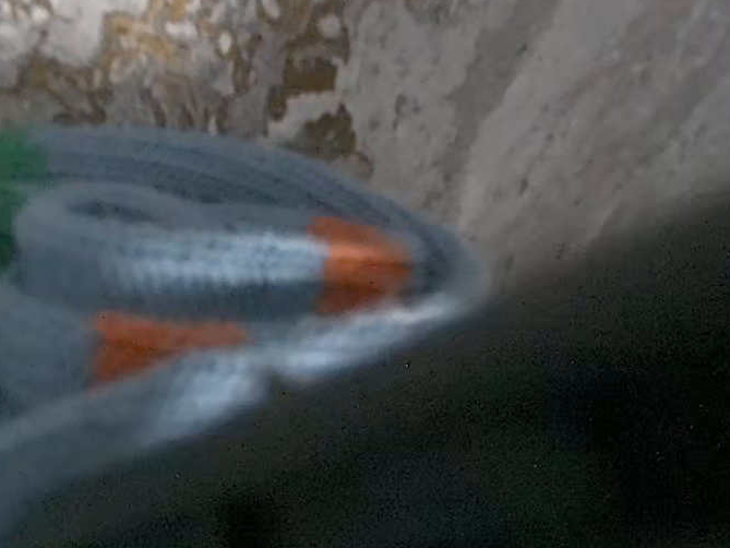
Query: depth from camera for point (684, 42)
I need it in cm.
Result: Estimated at 11 cm.
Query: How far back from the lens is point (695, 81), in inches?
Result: It's 4 in away.
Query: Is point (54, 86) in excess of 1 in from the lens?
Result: Yep
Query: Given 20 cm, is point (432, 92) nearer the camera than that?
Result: Yep
